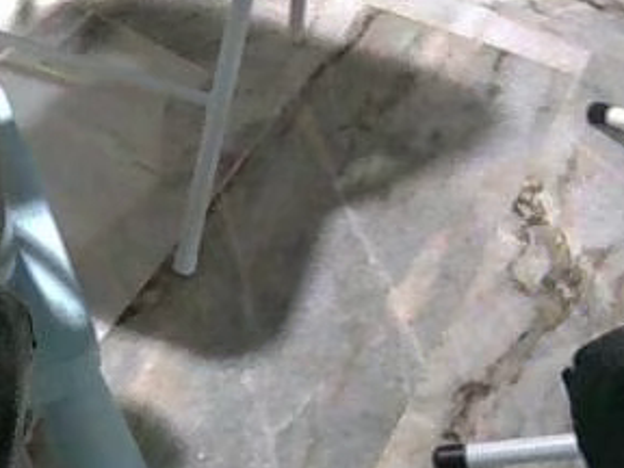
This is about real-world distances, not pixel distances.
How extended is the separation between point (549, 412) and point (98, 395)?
492 mm

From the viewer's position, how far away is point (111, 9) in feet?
3.914

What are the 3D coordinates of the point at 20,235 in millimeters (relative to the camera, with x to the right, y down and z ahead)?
(-202, 1, 598)

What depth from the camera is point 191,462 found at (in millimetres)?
820

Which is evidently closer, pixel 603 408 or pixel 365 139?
pixel 603 408

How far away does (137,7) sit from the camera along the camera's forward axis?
3.945ft

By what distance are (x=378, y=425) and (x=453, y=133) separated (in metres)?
0.422

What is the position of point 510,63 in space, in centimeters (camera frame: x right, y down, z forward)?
(26.0, -22.2, 122.6)

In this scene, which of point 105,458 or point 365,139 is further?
point 365,139

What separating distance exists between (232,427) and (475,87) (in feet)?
1.916

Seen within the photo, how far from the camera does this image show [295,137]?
1.091 meters

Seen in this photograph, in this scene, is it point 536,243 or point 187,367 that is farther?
point 536,243

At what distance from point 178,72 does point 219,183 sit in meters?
0.189

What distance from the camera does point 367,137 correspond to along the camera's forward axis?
1107 mm

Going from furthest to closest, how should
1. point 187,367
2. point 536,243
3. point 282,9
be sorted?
point 282,9 → point 536,243 → point 187,367

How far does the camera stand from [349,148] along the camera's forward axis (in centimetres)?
109.3

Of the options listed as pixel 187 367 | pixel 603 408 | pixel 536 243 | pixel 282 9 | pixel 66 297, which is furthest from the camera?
pixel 282 9

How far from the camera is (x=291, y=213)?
101.9 cm

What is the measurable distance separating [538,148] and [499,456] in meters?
0.451

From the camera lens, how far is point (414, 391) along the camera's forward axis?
2.961ft

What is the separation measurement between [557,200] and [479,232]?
116mm

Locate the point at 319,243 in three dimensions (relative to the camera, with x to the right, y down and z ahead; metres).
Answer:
(0.007, 0.013, 0.999)

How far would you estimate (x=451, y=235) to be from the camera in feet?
3.386
